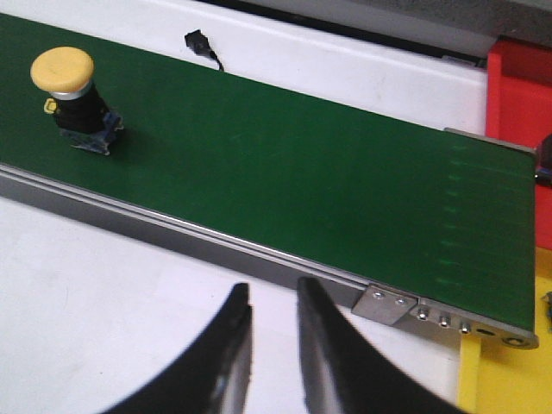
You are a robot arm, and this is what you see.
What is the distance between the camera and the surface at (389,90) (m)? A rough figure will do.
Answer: around 0.47 metres
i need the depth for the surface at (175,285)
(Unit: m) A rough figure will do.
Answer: around 0.35 metres
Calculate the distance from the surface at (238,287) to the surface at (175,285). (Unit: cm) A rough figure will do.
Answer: around 26 centimetres
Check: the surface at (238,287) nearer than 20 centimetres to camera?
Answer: yep
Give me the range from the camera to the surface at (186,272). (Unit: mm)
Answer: around 356 millimetres
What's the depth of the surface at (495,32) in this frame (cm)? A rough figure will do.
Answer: around 44 centimetres
